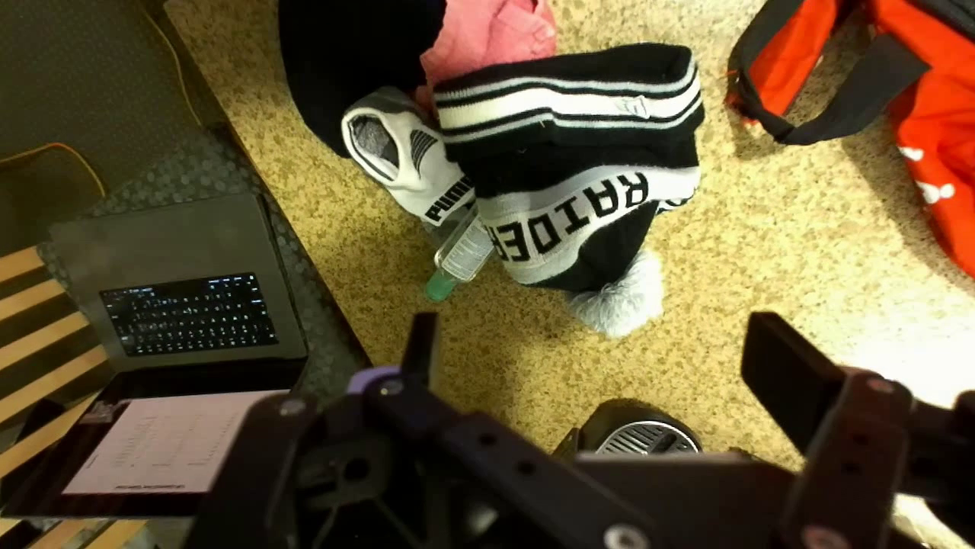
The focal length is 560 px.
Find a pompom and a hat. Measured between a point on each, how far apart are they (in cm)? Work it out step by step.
Pompom: at (614, 309), depth: about 42.5 cm
Hat: at (567, 126), depth: about 38.2 cm
Offset across the image: about 13.4 cm
Depth offset = 42.5 - 38.2 = 4.3 cm
Straight-line distance = sqrt(offset across the image^2 + depth offset^2) = sqrt(13.4^2 + 4.3^2) = 14.1 cm
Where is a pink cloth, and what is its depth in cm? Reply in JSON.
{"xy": [499, 31], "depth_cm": 40.5}
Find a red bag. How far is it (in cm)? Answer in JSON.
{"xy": [912, 77], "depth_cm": 33.1}
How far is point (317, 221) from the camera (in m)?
0.54
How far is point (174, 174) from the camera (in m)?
0.78
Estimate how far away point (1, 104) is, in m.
1.60
